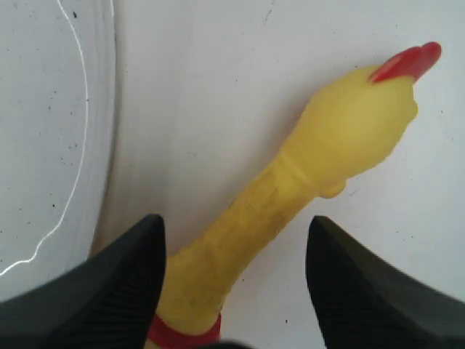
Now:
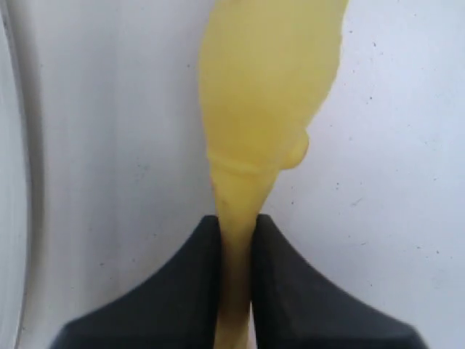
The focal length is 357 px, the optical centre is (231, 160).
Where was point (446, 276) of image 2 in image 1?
[418, 255]
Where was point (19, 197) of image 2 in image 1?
[95, 169]
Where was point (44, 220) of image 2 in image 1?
[111, 189]
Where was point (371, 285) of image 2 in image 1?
hidden
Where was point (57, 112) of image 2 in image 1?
[134, 106]
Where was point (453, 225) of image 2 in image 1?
[424, 214]
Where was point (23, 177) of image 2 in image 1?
[101, 153]
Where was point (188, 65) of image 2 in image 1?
[236, 80]
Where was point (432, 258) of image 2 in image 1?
[407, 239]
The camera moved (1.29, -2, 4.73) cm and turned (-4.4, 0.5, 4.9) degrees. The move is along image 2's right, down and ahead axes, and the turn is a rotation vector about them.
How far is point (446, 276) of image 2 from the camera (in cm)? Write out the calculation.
Match in image 1: (418, 255)
Lens distortion: small
Corrected for the turn = (418, 255) rotated by (4.4, -0.5, -4.9) degrees = (417, 210)
Shift in y = 210 - 276 = -66 px
Pixels from centre = 210 - 160 = 50 px
Depth = (focal length · move down - pixels from centre · move ahead) / shift = (357 · (-2) - 50 · 4.73) / (-66) = (-714 - 236.5) / (-66) = -950.5 / (-66) = 14.4 cm
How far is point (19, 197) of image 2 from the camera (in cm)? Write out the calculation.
Match in image 1: (95, 169)
Lens distortion: small
Corrected for the turn = (95, 169) rotated by (4.4, -0.5, -4.9) degrees = (92, 153)
Shift in x = 92 - 19 = 73 px
Pixels from centre = 92 - 231 = -139 px
Depth = (focal length · move right - pixels from centre · move ahead) / shift = (357 · 1.29 - (-139) · 4.73) / 73 = (460.53 - (-657.47)) / 73 = 1118 / 73 = 15.3 cm
